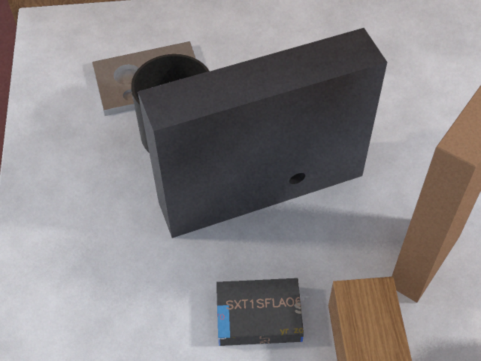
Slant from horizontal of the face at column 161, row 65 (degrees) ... 90
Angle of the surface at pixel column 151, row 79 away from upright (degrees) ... 0
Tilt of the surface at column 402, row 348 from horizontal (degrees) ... 0
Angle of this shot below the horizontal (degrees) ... 55
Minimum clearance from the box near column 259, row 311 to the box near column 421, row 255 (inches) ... 3.5
